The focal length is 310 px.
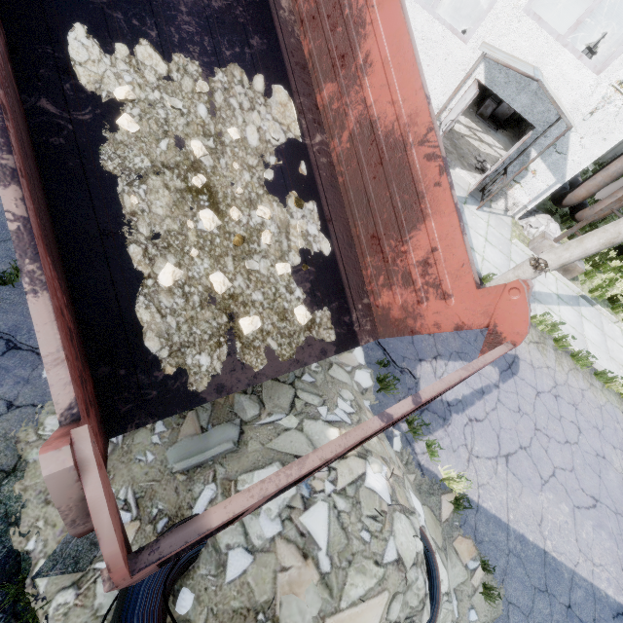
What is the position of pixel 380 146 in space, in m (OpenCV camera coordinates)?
(0.74, -1.78, 3.35)

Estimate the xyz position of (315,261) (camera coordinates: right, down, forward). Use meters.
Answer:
(0.05, -0.58, 3.61)

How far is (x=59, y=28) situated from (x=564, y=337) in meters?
10.9

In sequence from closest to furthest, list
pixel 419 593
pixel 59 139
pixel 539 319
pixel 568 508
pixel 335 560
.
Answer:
pixel 59 139 → pixel 335 560 → pixel 419 593 → pixel 568 508 → pixel 539 319

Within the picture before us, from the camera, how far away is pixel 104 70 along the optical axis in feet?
8.76

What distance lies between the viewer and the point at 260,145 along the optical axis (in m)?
3.39

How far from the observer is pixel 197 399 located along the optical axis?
8.90 ft

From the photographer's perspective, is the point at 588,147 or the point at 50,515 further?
the point at 588,147

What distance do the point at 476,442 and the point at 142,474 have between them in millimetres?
5396

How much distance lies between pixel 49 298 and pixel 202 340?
5.25 ft

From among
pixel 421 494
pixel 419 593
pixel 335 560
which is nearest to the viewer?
pixel 335 560

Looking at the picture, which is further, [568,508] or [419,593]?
[568,508]

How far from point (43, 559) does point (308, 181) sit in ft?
15.0

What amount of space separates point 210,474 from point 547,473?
6433 millimetres

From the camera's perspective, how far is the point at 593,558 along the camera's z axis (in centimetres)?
554

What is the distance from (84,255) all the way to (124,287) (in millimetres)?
361

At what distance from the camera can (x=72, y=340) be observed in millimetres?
1605

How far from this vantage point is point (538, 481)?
5.86 metres

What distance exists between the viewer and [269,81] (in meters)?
3.62

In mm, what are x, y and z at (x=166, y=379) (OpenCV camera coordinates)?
(-1212, 567, 2611)

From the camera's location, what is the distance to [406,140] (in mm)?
3088

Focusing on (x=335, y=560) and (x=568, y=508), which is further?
(x=568, y=508)

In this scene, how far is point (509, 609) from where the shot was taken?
14.7 feet
